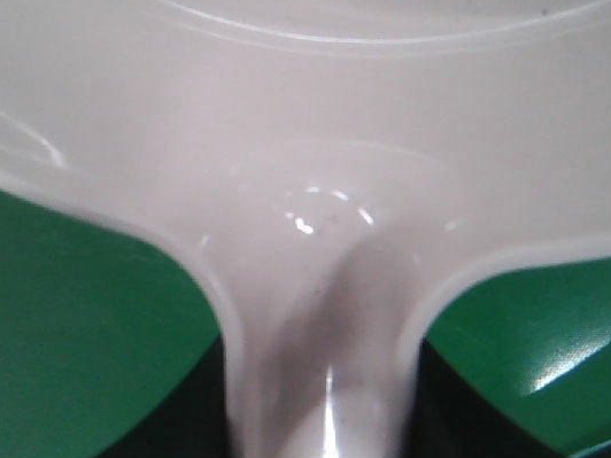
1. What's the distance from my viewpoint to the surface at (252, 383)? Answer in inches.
about 4.9 inches
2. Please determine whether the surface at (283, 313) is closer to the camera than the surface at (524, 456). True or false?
false
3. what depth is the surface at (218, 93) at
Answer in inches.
about 4.9 inches
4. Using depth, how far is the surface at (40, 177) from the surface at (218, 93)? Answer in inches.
about 2.0 inches
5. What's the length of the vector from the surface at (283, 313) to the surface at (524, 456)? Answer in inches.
about 2.4 inches
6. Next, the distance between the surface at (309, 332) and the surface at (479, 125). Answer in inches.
about 2.3 inches
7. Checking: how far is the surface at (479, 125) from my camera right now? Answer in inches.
about 4.9 inches
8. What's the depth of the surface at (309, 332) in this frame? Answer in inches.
about 4.8 inches
